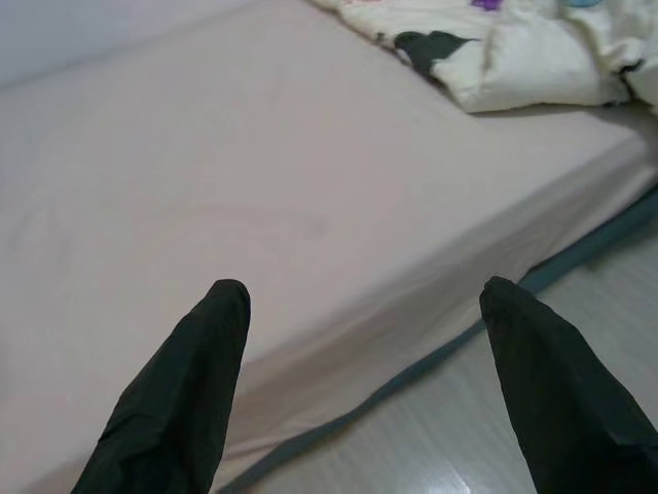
Find the distance between the spot at pixel x=268, y=27 and the camera. Use cm. No need to be exact.

92 cm or so.

Find the distance between the spot at pixel x=546, y=92 and the camera. Use cm. No need to be exact.

63 cm or so.

Find the distance between the spot at pixel x=457, y=444 and the camera. Use cm. No need to be exact.

78 cm or so.

Find the distance between the spot at pixel x=507, y=330 and the camera. Use cm. No need to be exact.

9 cm or so.

